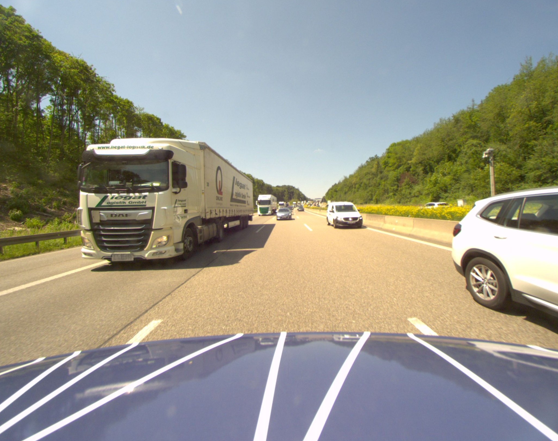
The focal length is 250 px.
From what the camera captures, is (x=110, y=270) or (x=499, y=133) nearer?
(x=110, y=270)

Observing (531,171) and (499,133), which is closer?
(531,171)

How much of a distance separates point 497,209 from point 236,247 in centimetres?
878

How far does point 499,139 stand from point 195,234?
64313 millimetres

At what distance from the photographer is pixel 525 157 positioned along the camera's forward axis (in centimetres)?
3944

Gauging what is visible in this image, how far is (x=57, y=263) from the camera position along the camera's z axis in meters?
8.58

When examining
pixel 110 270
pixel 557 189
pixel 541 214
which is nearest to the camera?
pixel 541 214

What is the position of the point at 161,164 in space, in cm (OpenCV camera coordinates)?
(-303, -144, 639)

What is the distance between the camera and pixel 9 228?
18605 mm

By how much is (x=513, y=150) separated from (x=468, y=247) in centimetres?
5161

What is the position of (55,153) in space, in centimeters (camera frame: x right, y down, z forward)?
(-4145, -1244, 4596)

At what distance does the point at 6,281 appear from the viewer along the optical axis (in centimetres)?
648

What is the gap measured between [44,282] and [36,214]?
74.8 feet

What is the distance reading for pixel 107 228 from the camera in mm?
6434

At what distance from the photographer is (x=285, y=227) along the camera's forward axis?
65.4 feet

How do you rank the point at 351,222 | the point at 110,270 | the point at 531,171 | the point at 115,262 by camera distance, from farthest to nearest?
1. the point at 531,171
2. the point at 351,222
3. the point at 110,270
4. the point at 115,262

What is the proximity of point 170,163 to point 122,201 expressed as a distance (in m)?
1.54

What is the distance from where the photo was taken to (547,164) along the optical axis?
1212 inches

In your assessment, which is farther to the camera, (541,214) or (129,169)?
(129,169)

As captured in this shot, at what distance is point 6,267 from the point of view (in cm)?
829

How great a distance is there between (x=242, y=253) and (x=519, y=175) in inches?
1837

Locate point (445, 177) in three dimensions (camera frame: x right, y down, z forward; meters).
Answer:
(39.30, -10.19, 57.18)

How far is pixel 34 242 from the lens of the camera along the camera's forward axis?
10300 millimetres
